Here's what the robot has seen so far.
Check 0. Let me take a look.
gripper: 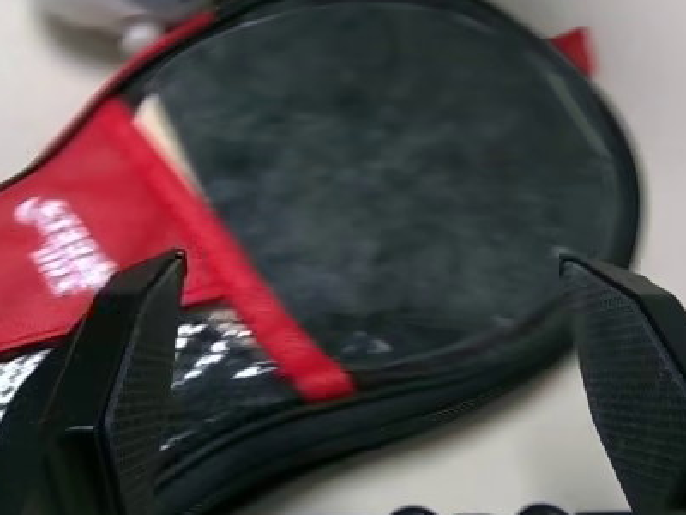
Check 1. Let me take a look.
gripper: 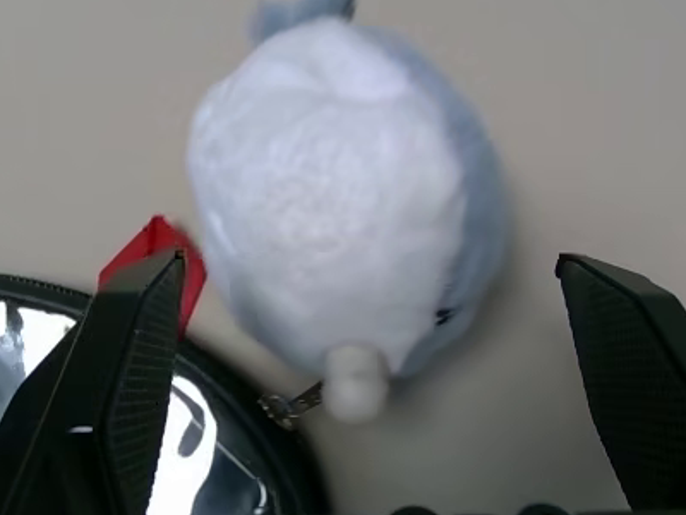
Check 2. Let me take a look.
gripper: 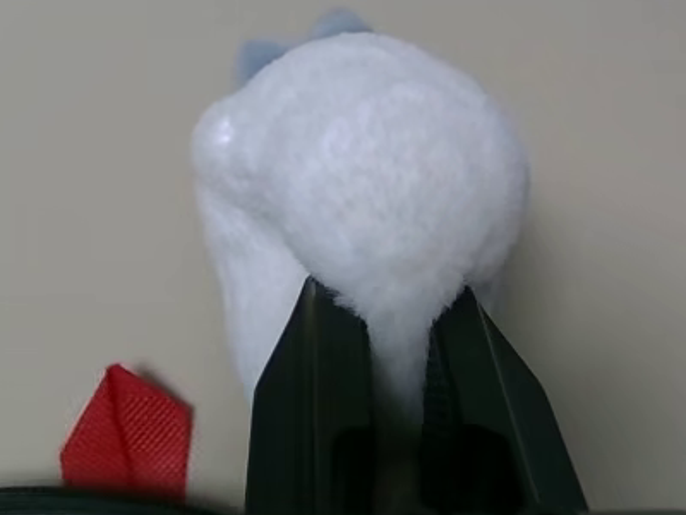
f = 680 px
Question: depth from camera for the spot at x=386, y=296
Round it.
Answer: 11 centimetres

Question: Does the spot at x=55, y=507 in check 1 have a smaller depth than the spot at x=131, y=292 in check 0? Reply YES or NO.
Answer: YES

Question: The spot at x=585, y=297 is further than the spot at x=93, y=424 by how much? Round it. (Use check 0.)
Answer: 4 centimetres

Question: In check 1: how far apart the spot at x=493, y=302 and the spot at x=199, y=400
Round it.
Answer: 9 centimetres

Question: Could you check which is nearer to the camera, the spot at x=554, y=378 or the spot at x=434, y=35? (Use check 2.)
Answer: the spot at x=554, y=378

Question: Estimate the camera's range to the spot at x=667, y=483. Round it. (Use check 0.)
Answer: 9 centimetres

